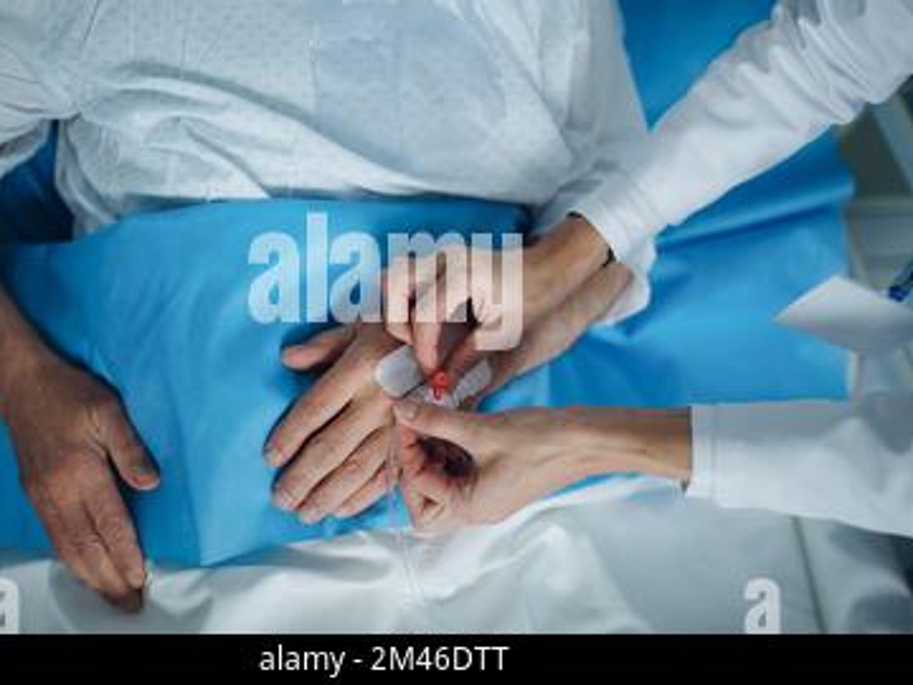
Which is farther from the spot the photo was taken from, the spot at (561, 536) or the spot at (741, 206)? the spot at (741, 206)
For this image, determine the depth of the adhesive medical tape. I need it in centimeters. I'd estimate 114.5 cm.
Does the spot at (711, 364) fall at a range of less than 80 cm from the camera? True or false? false
The spot at (384, 148) — depth? I need it in centimeters. The depth is 117.7 cm.
What's the straight distance from the adhesive medical tape at (412, 376) over to the spot at (741, 206)? I need it in centimeters. Roughly 39.3 cm in a straight line.
